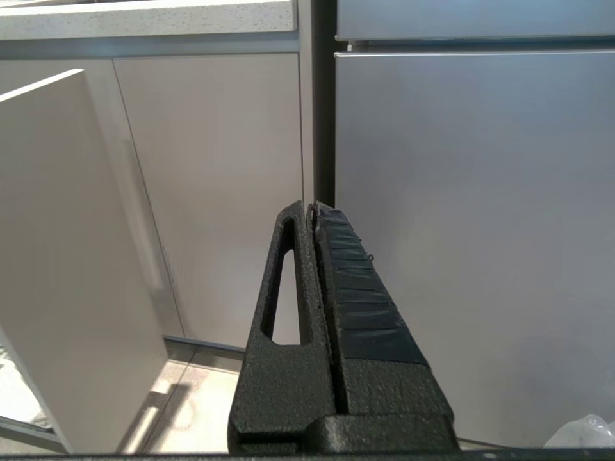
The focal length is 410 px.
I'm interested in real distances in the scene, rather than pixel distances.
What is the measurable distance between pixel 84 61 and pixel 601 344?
90.4cm

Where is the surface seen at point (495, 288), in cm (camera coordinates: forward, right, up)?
(62.0, 27.0, -8.3)

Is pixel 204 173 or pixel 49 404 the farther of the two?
pixel 204 173

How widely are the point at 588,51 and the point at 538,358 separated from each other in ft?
1.48

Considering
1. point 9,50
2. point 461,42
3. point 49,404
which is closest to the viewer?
point 461,42

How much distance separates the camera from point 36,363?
53.0 centimetres

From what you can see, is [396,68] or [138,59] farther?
[138,59]

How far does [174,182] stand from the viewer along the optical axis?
73.0 cm

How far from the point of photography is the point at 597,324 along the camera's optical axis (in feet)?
2.02

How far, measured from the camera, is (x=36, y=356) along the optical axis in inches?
20.83

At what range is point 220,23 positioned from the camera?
1.834 feet

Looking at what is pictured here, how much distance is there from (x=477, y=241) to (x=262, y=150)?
0.34 meters

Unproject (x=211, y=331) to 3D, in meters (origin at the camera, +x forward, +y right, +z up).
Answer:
(0.921, -0.217, -0.226)

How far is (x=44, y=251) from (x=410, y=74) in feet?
1.69

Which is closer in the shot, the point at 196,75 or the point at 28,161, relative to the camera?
the point at 28,161

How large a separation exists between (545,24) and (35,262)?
2.145 feet

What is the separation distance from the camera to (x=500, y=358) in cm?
68.9

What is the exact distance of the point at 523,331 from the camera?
2.133 ft

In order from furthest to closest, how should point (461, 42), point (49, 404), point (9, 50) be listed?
point (9, 50), point (49, 404), point (461, 42)

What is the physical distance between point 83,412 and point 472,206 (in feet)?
2.14

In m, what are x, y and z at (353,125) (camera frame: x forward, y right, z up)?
(0.537, 0.058, 0.135)

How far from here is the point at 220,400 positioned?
910 millimetres

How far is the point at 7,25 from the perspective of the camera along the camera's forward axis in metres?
0.63
